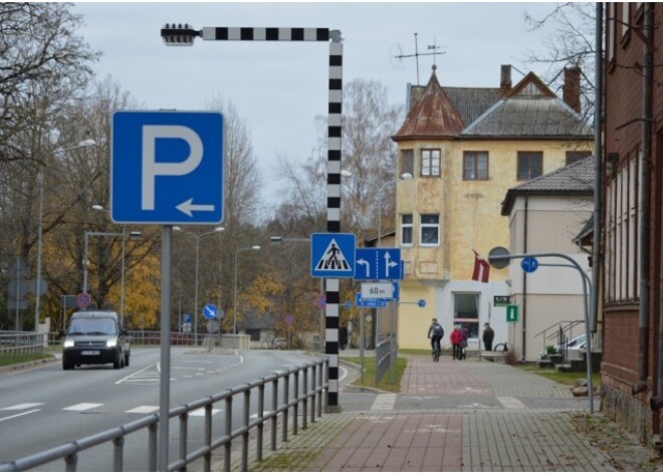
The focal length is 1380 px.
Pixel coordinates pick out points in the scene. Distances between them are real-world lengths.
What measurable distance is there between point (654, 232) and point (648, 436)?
2.38m

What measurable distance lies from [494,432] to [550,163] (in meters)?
56.6

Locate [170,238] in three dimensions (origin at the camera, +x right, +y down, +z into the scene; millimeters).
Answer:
(-827, 10, 7086)

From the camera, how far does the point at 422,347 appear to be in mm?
73875

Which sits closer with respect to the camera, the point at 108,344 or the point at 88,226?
the point at 108,344

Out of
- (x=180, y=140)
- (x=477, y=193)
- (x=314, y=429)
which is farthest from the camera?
(x=477, y=193)

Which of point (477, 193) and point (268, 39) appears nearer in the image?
point (268, 39)

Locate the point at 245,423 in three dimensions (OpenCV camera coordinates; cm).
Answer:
(-81, 177, 1309)

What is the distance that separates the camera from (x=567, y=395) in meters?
30.9

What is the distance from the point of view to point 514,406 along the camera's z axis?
2620 cm

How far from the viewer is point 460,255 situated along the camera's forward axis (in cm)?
7419

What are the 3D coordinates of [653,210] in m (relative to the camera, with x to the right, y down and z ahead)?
(3.76, -0.30, 16.11)

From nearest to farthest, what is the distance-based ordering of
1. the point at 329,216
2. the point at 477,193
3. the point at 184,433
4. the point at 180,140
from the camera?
1. the point at 180,140
2. the point at 184,433
3. the point at 329,216
4. the point at 477,193

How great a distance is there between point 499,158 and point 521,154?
1.19 m

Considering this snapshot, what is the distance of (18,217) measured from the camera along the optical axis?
6075 centimetres

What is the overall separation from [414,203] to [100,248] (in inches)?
693

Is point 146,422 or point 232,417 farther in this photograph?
point 232,417

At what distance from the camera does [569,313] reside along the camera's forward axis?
57.0 metres

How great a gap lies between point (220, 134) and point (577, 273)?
51.5 m

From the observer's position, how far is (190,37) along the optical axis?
1845 centimetres

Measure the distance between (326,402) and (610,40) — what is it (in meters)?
7.30

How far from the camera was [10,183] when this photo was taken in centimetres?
4338

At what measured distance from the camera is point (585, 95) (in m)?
31.3
